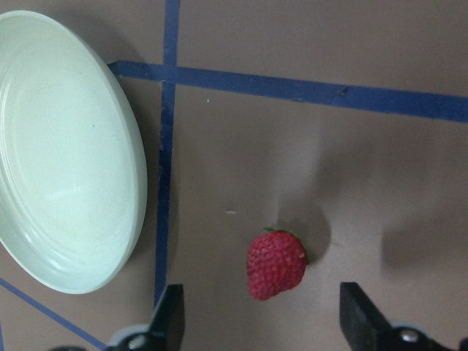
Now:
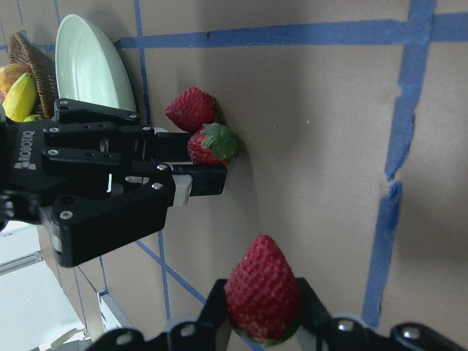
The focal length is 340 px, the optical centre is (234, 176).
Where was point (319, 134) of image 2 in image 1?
out of view
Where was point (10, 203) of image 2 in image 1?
out of view
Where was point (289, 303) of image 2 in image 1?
moved
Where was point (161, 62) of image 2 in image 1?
[217, 111]
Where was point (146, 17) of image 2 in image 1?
[192, 40]
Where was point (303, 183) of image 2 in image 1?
out of view
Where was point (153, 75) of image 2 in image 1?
[190, 126]
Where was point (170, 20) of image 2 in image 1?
[251, 54]
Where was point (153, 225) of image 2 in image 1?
moved
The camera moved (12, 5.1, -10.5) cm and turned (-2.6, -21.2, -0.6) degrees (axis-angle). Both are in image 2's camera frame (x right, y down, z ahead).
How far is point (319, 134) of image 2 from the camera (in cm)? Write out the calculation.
In image 1: out of view, so can't triangulate
Depth by eye ≈ 18.1 cm
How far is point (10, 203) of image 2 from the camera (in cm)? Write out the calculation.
In image 1: out of view, so can't triangulate
Depth by eye ≈ 16.6 cm
